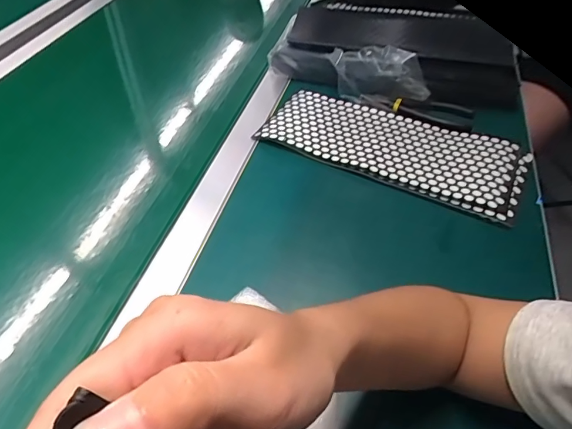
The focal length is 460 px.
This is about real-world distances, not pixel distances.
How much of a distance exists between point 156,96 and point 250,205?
2.607 feet

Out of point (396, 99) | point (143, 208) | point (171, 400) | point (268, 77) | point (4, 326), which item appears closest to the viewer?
point (171, 400)

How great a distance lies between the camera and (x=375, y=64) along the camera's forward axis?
0.649 m

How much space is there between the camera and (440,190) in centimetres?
52.9

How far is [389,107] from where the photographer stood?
0.643 meters

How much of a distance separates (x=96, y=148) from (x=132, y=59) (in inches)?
12.38

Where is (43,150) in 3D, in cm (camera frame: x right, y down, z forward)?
(-67.8, -17.8, 127.3)

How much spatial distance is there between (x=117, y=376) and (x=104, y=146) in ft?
4.278

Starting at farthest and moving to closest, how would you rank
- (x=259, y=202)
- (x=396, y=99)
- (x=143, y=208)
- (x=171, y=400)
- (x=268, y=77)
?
(x=268, y=77), (x=396, y=99), (x=259, y=202), (x=143, y=208), (x=171, y=400)

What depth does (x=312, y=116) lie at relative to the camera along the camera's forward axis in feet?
2.069

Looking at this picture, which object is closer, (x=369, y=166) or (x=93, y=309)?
(x=93, y=309)

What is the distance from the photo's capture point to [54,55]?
3.701 ft

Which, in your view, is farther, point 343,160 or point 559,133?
point 559,133

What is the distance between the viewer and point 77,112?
1.234 metres

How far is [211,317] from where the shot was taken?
0.137 m

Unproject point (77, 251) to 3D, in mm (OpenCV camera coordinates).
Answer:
(-216, 38, 472)

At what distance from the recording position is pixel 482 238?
0.507 metres

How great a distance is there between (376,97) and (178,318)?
0.579 metres

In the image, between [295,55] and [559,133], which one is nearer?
[295,55]

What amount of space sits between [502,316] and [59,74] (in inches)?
46.99

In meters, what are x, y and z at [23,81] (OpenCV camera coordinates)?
(-0.665, -0.336, 1.154)

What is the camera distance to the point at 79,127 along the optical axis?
126.2 cm

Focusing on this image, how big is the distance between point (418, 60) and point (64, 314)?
55.5cm
